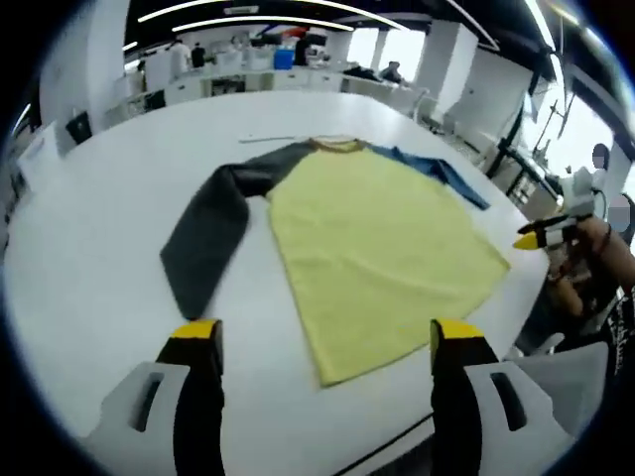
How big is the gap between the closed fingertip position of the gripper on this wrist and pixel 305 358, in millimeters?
77

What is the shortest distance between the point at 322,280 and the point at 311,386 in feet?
0.367

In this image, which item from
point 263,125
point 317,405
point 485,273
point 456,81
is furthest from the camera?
point 456,81

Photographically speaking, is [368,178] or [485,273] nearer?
[485,273]

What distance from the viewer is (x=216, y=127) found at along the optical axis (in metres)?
0.459

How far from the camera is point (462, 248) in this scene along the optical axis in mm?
291

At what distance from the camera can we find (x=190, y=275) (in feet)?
0.634

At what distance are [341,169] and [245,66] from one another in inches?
89.53

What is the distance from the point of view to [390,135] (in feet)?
1.896

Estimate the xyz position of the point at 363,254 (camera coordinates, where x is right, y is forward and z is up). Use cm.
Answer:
(4.6, 25.3, -2.5)

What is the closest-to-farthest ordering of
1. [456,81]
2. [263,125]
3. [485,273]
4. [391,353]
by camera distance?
[391,353] < [485,273] < [263,125] < [456,81]

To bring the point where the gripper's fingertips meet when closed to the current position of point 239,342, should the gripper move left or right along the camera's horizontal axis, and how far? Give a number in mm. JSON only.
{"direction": "left", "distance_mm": 77}

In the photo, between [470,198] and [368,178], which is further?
[470,198]

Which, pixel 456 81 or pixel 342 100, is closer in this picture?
pixel 342 100

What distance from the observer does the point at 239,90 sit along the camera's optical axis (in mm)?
3389

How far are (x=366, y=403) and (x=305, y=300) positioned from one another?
0.395 feet

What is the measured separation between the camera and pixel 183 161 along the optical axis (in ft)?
1.113

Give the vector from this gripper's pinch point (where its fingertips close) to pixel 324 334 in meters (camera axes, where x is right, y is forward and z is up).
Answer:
(0.002, 0.060, -0.045)

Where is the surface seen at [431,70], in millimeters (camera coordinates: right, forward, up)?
(2119, 2865, 3278)

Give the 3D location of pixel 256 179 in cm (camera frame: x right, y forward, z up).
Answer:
(-10.3, 29.5, 8.1)

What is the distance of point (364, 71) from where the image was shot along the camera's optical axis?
208.2 cm

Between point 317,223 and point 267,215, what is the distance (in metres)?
0.069

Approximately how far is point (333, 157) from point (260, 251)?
26.0 centimetres

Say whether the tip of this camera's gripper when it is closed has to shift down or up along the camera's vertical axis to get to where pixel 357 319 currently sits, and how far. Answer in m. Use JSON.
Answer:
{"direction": "down", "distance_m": 0.035}

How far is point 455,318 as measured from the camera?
8.16 inches

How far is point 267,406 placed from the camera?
0.426ft

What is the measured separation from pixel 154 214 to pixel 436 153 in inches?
28.76
